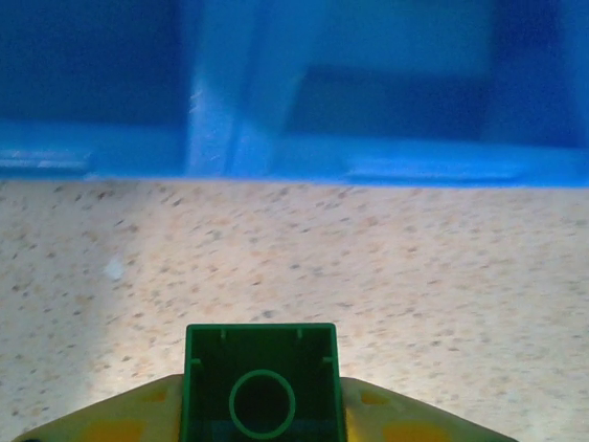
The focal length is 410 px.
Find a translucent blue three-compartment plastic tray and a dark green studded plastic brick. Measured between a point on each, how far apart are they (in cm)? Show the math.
Translucent blue three-compartment plastic tray: at (460, 93), depth ≈ 19.9 cm
Dark green studded plastic brick: at (263, 421), depth ≈ 9.1 cm
Offset in the image plane ≈ 15.2 cm
Depth offset = 19.9 − 9.1 = 10.8 cm
Distance = √(offset in the image plane² + depth offset²) = √(15.2² + 10.8²) = 18.6 cm
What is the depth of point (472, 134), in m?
0.202
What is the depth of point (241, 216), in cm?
18.6
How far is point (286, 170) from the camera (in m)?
0.129
